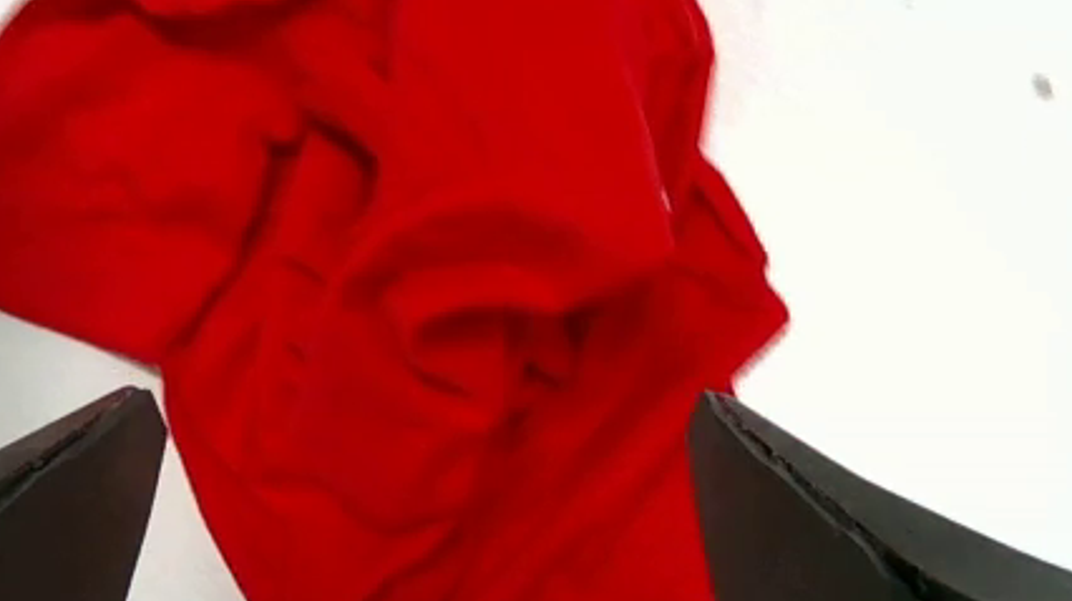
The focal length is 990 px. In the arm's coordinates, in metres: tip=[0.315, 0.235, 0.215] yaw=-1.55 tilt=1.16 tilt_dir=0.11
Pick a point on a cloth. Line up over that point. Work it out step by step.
Cloth: pixel (358, 167)
Going straight down, the gripper lands at: (559, 505)
Gap right in the image ≈ -0.069 m
Gap up in the image ≈ 0.119 m
Image right, in the arm's axes = (cos(yaw), sin(yaw)) = (cos(-1.55), sin(-1.55)) = (0.021, -1.000)
Image up, in the arm's axes = (-sin(yaw), cos(yaw)) = (1.000, 0.021)
Move = gap right * image right + gap up * image up = -0.069 * (0.021, -1.000) + 0.119 * (1.000, 0.021) = (0.118, 0.071) m
Target = tip + move = (0.315, 0.235) + (0.118, 0.071) = (0.433, 0.306) m
Distance to move = sqrt(0.118^2 + 0.071^2) = 0.138 m
Lined up before the move (within 0.02 m)? 0.138 >= 0.02, so no
